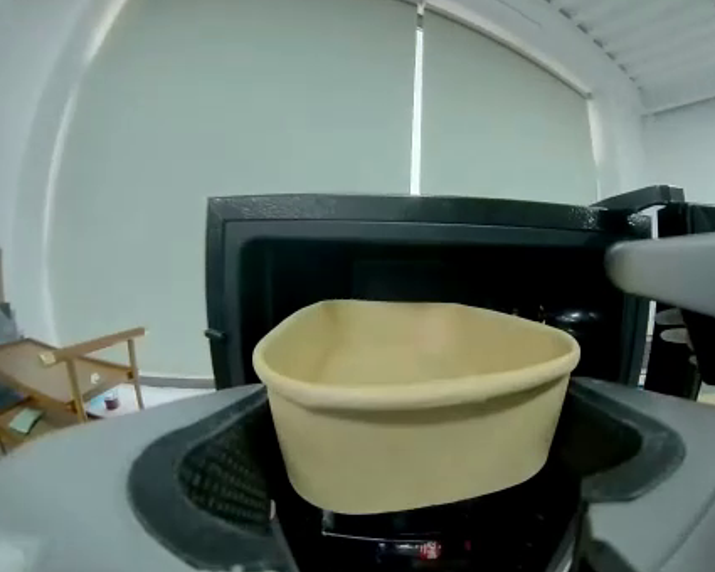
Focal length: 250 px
The camera depth at pixel (614, 206) is 13.1 centimeters.
The camera depth at pixel (444, 66) is 105.4 centimeters.
The camera depth at pixel (209, 231) is 19.5 centimeters.
